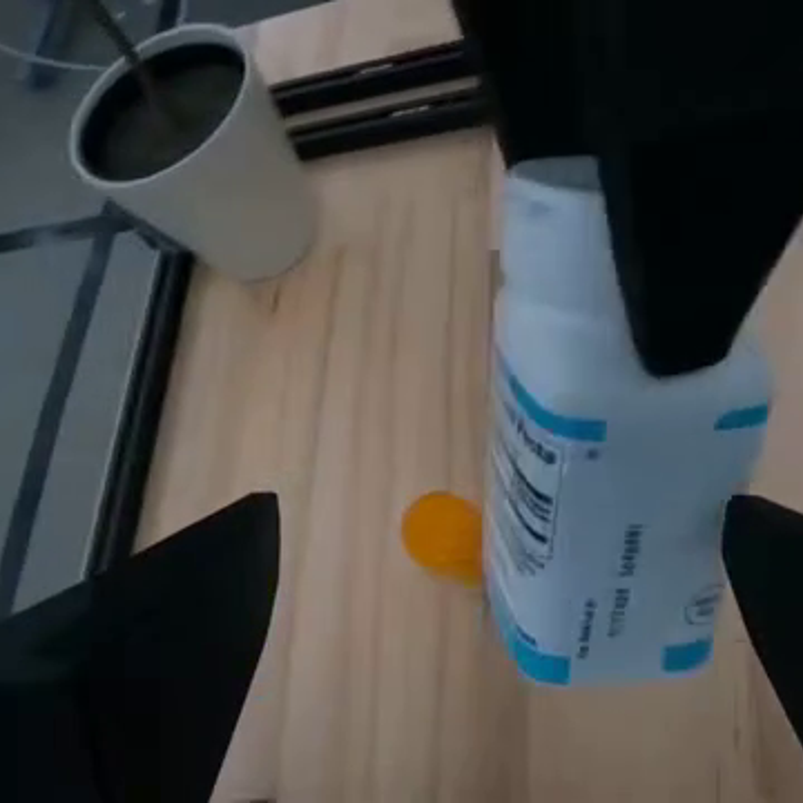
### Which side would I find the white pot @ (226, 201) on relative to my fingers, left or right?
Left.

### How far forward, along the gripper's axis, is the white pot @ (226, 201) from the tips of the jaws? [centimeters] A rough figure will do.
About 39 centimeters.

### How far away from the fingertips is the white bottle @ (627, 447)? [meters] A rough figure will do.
About 0.02 meters.

